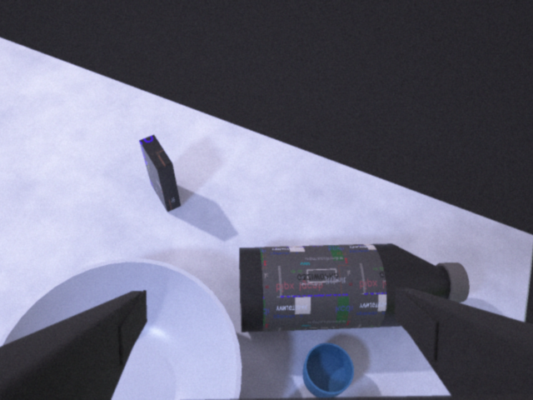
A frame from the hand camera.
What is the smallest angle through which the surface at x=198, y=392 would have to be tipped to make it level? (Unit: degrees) 39
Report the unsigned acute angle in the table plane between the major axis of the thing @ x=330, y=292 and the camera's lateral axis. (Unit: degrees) 4
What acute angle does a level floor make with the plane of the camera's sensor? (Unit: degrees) 35
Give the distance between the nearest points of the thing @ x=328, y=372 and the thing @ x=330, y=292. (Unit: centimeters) 0.9
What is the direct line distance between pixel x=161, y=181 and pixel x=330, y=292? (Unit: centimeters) 16.4
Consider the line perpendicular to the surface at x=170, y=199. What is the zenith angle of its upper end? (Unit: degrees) 90
